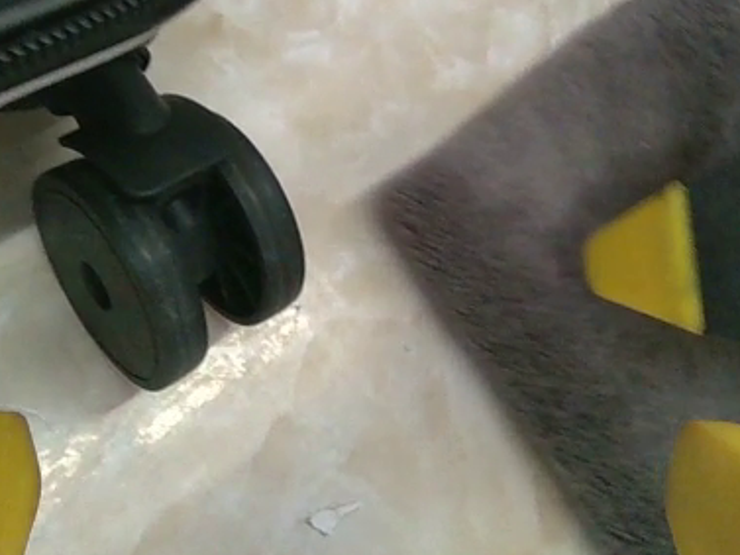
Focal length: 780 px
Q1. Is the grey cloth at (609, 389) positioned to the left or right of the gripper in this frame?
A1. Right.

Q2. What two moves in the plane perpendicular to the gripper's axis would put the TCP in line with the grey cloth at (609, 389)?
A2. Right: 0.087 m, down: 0.107 m.

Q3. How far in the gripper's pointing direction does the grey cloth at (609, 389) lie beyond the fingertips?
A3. Around 0.133 m.

